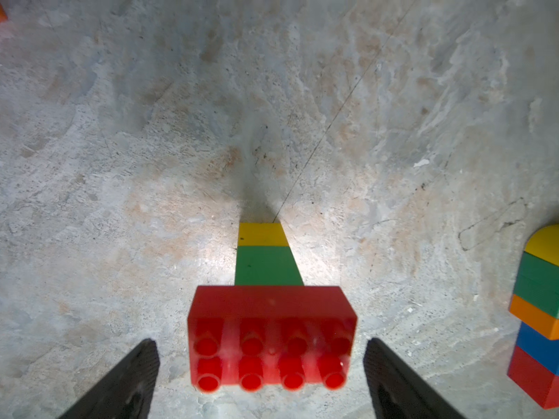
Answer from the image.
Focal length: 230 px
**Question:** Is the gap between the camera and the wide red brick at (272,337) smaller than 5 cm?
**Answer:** no

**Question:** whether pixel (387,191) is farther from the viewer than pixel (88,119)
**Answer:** yes

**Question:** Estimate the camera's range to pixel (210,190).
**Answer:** about 16.6 cm

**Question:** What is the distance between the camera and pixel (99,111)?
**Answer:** about 14.3 cm

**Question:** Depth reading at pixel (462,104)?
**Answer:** about 17.3 cm

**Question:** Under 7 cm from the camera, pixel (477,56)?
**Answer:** no

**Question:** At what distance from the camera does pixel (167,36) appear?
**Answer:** about 13.8 cm

